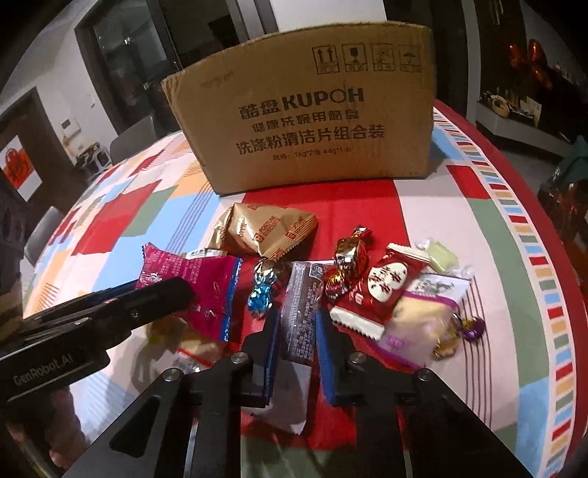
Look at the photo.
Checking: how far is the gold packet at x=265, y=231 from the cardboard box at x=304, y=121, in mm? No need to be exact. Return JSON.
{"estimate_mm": 101}
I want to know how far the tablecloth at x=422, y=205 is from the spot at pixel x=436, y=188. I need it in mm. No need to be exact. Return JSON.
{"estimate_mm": 35}
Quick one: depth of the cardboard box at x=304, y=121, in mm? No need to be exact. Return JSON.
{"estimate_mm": 167}
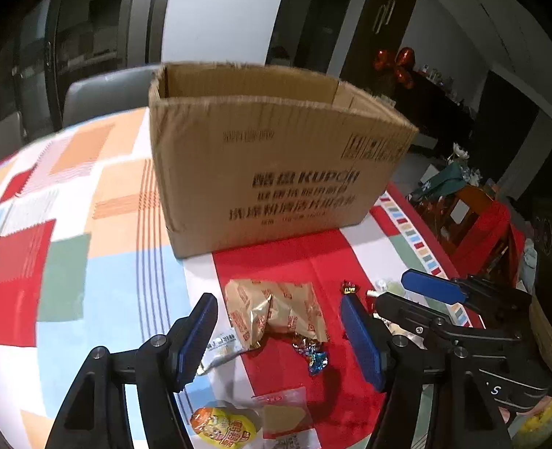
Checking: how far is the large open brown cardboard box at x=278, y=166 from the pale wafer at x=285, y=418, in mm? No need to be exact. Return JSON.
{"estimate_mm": 189}
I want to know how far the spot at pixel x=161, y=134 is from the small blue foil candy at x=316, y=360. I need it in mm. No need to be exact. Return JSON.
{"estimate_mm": 191}
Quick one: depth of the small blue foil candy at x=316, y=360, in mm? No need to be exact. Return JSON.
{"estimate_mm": 154}
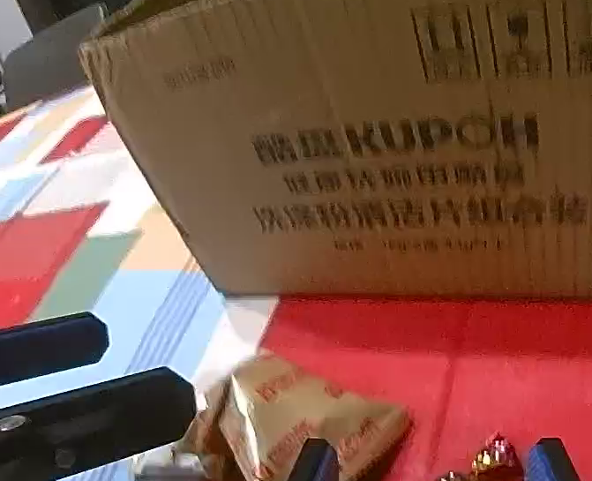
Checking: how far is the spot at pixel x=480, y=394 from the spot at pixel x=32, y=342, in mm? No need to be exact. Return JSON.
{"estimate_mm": 168}
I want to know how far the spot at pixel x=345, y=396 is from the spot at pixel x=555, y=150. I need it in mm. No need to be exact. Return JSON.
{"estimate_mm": 112}
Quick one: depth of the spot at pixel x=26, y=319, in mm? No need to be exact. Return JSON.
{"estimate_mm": 373}
